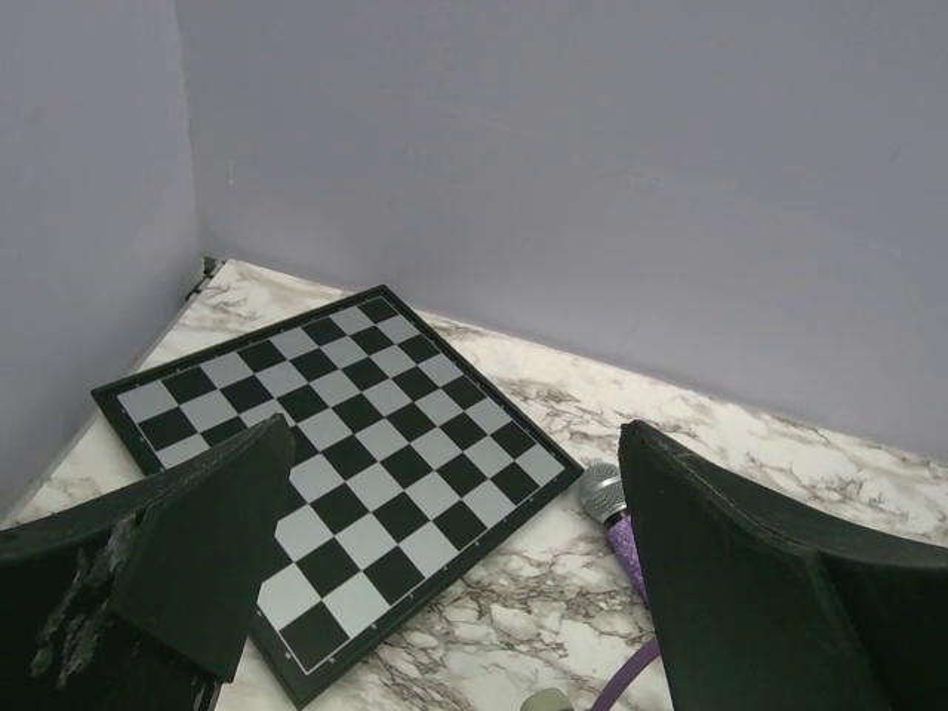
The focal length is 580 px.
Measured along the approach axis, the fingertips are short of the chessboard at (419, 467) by 18 centimeters.
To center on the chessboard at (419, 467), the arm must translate left.
